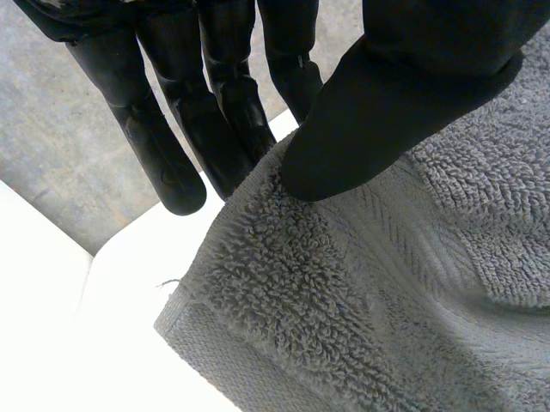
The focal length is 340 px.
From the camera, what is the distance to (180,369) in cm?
30.1

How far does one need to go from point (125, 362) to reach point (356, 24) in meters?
0.68

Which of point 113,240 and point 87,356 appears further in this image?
point 113,240

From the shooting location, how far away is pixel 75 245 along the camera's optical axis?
60.5 centimetres

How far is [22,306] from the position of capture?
414mm

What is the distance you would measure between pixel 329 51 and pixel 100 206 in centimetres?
52.5

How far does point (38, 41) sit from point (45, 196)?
0.822 feet

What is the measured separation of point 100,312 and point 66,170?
272mm

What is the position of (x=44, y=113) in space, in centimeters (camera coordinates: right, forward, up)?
(-37.3, 53.9, 15.4)

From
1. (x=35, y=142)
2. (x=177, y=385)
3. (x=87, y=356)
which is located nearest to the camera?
(x=177, y=385)

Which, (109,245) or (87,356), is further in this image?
(109,245)

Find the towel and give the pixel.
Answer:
[361, 293]

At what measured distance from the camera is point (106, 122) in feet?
1.88

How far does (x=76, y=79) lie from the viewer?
1.756 ft

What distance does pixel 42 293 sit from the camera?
456 mm

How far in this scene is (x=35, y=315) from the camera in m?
0.42

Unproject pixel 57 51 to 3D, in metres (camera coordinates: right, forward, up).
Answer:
(-0.336, 0.513, 0.242)

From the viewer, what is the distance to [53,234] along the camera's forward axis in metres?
0.57
